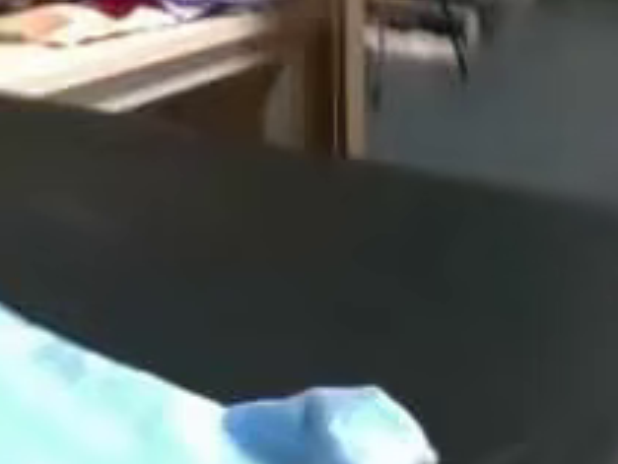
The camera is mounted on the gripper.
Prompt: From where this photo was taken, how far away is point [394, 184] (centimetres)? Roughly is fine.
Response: Around 45 cm.

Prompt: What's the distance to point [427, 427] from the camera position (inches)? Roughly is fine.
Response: The camera is 12 in from point [427, 427].

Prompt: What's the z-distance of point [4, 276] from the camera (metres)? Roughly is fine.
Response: It's about 0.44 m away.

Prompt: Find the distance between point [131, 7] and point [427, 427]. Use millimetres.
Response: About 744 mm, straight-line.

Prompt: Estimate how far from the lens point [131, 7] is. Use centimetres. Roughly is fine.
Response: Estimated at 95 cm.

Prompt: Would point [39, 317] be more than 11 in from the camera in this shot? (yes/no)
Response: yes

